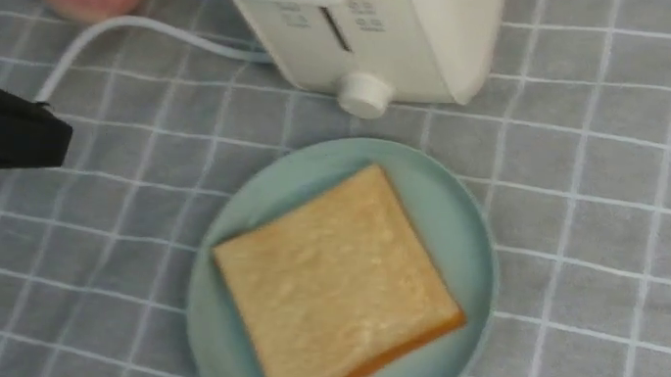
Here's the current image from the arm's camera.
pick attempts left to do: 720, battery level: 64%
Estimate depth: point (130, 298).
I'd say 59.5 cm.
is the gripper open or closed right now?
it looks open, with one dark jaw way over at the left edge.
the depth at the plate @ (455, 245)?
52.5 cm.
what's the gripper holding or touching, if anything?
it doesn't seem to be holding or touching anything.
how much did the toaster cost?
can't tell from a photo
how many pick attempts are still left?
there are 720 pick attempts left.
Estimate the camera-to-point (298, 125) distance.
Estimated at 60.9 cm.
